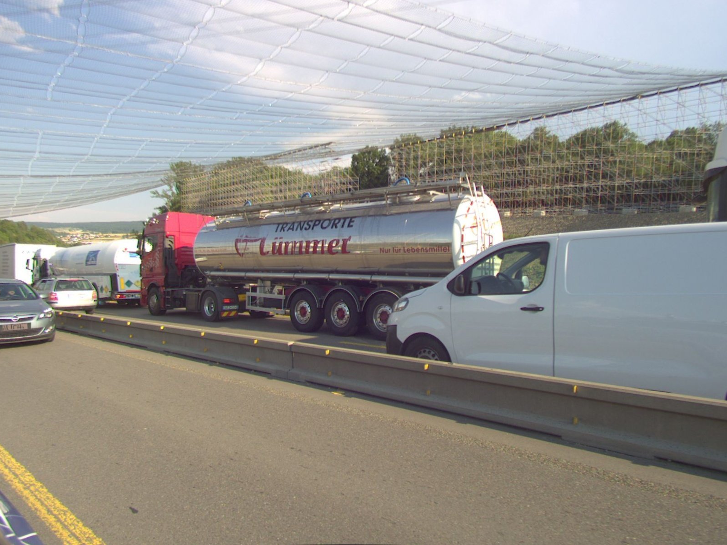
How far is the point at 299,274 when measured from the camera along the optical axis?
470 inches

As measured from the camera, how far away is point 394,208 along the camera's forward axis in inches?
417

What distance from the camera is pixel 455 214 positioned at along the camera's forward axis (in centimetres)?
922

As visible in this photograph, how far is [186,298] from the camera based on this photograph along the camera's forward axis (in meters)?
15.3

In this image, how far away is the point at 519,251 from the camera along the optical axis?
4.99m

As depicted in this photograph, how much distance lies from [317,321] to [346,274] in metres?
1.43

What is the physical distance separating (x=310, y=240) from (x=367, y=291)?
204 cm

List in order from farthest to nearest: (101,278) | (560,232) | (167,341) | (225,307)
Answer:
(101,278), (225,307), (167,341), (560,232)

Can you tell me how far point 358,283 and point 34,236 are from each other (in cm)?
3274

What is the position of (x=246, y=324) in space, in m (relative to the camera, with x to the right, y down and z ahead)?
(-3.63, 1.57, 13.98)

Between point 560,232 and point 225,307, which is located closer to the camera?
point 560,232

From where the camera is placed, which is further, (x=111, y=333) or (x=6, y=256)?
(x=6, y=256)

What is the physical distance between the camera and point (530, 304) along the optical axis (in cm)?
477

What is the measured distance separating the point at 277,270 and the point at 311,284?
120 cm

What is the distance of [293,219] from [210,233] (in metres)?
3.50

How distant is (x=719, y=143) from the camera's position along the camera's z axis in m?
6.26

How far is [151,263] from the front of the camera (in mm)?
16885

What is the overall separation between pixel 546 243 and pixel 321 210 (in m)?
8.12

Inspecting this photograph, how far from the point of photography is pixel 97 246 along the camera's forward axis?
22387 millimetres

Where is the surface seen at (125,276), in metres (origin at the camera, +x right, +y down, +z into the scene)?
(-10.84, 0.19, 20.34)

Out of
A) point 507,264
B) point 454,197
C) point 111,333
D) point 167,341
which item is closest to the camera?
point 507,264

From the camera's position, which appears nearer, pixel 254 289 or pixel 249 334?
pixel 249 334

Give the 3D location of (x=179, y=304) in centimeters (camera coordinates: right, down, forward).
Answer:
(-662, 114, 1614)
